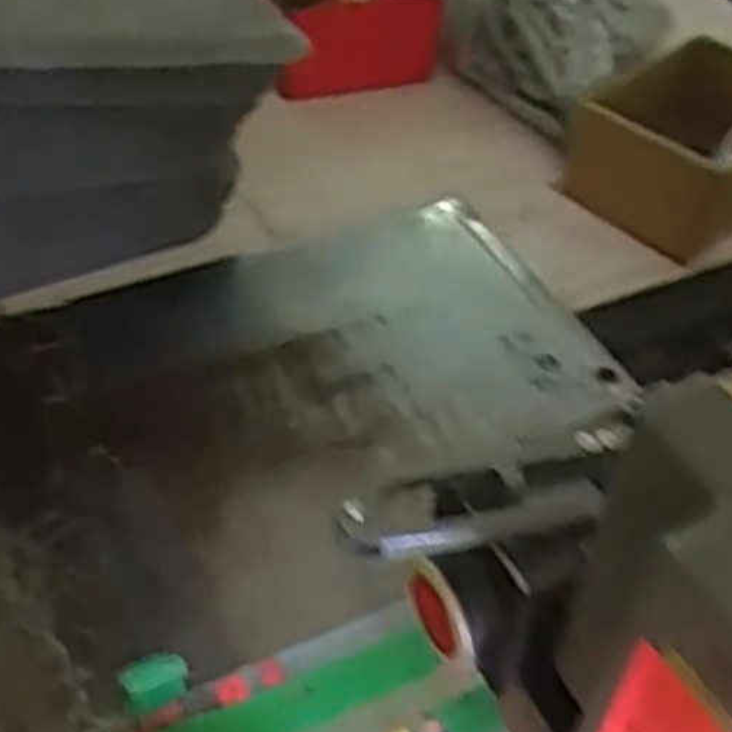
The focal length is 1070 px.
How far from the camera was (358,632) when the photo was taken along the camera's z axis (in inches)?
16.34

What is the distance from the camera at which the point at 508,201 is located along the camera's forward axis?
0.66m

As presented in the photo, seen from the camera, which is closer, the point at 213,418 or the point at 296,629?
the point at 296,629

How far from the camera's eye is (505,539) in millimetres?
236

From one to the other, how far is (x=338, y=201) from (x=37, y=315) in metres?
0.20

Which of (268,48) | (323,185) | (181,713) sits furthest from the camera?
(323,185)

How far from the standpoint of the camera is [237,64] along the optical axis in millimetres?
481

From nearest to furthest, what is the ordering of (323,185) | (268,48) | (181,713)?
(181,713), (268,48), (323,185)

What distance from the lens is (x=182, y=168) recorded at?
0.51 m

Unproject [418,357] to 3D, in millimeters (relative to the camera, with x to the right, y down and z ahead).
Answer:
(25, -4, 521)

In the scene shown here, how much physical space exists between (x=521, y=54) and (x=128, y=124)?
28.9 cm

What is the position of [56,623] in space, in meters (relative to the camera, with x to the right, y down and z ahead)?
(-0.120, 0.100, 0.410)

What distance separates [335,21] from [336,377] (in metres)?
0.28

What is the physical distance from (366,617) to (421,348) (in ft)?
0.50

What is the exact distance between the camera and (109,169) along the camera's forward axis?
504 mm

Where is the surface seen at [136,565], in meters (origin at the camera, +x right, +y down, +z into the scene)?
(-0.094, 0.081, 0.434)

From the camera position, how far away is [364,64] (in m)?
0.69

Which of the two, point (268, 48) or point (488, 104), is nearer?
point (268, 48)

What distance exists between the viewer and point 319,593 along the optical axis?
42.9 centimetres

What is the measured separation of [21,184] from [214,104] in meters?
0.10

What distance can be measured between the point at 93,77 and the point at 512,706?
1.039 feet

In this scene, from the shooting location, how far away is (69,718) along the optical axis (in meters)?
0.38

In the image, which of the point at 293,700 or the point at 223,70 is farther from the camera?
the point at 223,70
